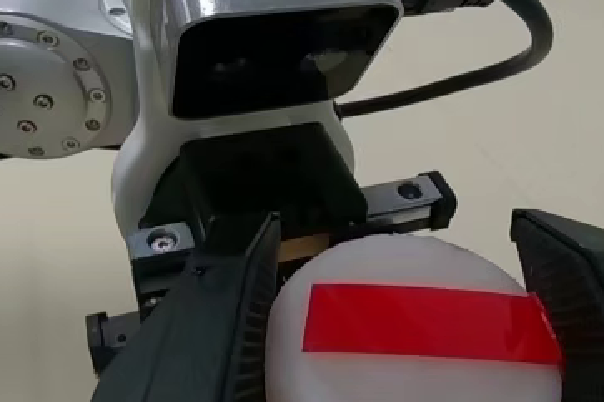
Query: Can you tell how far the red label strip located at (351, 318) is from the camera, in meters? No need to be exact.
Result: Approximately 0.08m.
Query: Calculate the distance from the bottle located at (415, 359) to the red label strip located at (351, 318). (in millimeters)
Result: About 9mm apart.
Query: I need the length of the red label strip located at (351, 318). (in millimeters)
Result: Probably 30mm.
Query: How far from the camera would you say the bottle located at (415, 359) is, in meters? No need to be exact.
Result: The depth is 0.08m.
